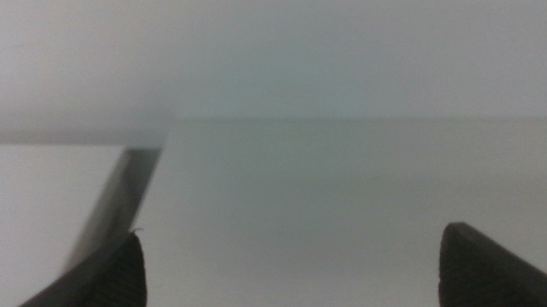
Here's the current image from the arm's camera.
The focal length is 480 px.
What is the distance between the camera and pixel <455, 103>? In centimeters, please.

67.3 cm

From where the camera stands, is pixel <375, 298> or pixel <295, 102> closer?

pixel <375, 298>

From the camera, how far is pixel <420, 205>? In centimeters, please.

57.1 cm

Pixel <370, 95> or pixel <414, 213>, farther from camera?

pixel <370, 95>

